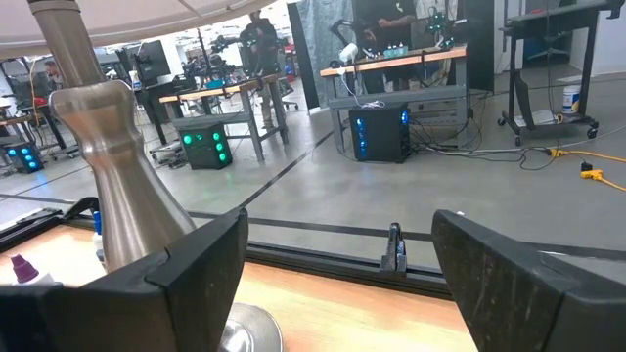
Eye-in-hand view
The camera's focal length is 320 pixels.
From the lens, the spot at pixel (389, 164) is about 2.346 metres away.
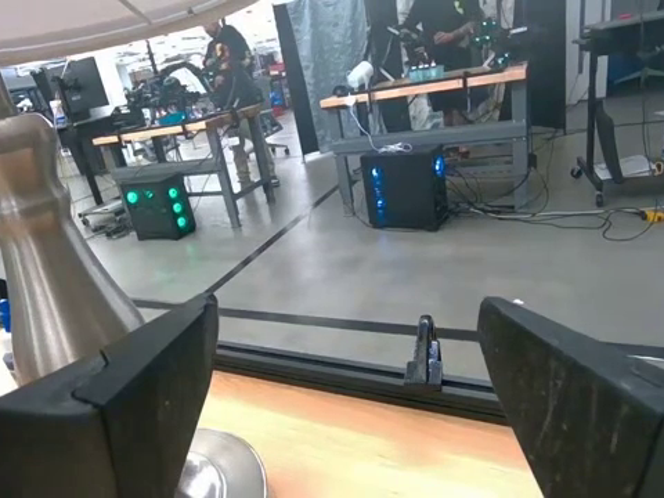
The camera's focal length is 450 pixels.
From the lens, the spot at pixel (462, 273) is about 1.877 metres away.
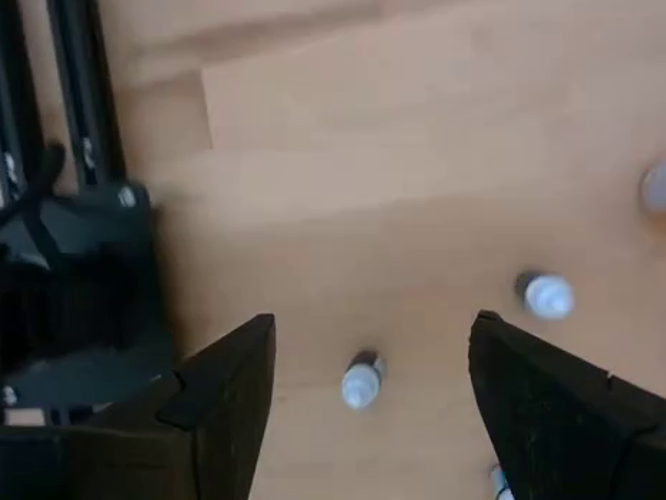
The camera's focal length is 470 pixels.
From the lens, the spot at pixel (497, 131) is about 0.234 metres away.
